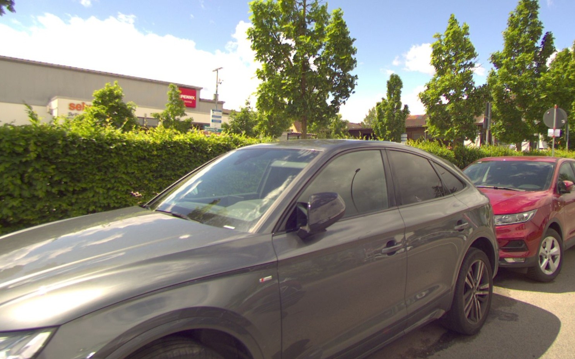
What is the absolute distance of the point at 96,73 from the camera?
37236 millimetres

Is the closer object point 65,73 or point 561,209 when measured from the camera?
point 561,209

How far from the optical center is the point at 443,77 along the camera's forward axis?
12651 mm

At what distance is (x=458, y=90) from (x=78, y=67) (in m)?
35.6

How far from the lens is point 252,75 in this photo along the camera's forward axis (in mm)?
9175

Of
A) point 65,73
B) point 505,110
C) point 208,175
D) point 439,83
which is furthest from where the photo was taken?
point 65,73

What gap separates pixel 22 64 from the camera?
3369 cm

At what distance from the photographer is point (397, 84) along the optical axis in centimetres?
4103

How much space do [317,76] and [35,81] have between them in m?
35.6

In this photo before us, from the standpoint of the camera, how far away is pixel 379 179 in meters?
2.84

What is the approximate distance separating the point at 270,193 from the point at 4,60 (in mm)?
38985

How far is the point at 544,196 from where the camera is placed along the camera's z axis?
4.80m

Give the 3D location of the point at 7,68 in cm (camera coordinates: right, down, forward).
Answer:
(-2407, -917, 3310)

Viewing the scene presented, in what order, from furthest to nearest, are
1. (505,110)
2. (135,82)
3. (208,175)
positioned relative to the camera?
(135,82), (505,110), (208,175)

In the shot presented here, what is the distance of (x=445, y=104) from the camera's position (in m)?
13.1

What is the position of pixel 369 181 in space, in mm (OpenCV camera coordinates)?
(622, 14, 2874)

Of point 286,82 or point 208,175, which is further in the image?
point 286,82

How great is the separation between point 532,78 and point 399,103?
992 inches

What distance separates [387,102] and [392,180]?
40.9m

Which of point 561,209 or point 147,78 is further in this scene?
point 147,78

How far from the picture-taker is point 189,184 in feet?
10.2

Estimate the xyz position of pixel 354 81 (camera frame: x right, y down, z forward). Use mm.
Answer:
(1493, -2088, 8344)

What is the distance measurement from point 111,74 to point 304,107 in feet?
118
